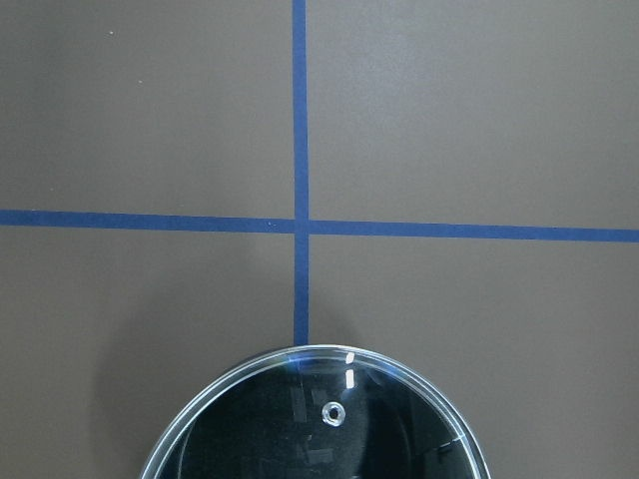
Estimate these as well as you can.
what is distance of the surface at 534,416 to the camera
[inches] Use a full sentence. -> The estimated depth of the surface at 534,416 from the camera is 13.2 inches.
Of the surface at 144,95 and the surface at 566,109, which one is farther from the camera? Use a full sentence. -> Of the two, the surface at 566,109 and the surface at 144,95, the farther is the surface at 566,109.
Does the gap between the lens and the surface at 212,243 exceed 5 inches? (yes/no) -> Yes.
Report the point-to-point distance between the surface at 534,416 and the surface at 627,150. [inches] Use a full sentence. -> The 3D distance between the surface at 534,416 and the surface at 627,150 comes to 8.9 inches.
